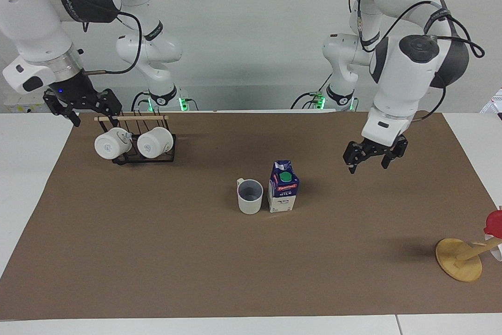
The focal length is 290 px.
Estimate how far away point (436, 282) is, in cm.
84.4
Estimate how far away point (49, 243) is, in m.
0.886
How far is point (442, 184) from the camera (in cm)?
104.7
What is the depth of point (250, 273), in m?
0.849
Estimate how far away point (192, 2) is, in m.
1.455
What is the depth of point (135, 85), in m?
1.857
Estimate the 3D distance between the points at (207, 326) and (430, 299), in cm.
63.2
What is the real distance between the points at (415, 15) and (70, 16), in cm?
74.3
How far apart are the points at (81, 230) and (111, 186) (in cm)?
17.2
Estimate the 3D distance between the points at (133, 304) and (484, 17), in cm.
218.4
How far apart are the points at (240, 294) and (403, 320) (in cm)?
45.3
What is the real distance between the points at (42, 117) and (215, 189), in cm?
83.0
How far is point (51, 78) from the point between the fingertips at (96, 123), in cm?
18.9
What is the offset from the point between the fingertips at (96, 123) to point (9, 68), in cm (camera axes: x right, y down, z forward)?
-5.3, -7.1, -19.0
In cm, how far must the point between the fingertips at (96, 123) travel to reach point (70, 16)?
25.3
